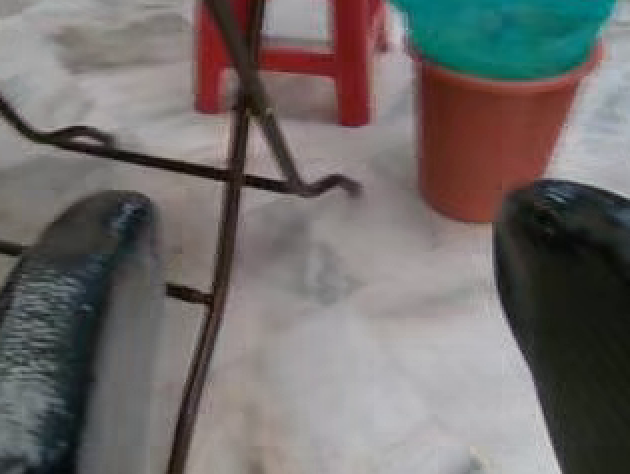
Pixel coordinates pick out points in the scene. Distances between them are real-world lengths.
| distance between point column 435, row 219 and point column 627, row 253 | 117.7 cm |
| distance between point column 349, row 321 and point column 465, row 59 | 36.5 cm |
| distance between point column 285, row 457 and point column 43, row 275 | 90.2 cm |
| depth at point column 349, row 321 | 108.5 cm |
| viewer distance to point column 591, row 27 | 102.3 cm |
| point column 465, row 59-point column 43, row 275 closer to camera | point column 43, row 275 |
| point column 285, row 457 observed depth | 93.3 cm |
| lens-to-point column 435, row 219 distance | 124.0 cm |
